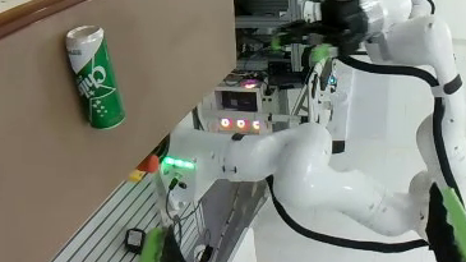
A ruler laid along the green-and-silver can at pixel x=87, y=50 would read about 138 mm.
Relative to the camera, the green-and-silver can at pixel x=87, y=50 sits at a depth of 538 mm.
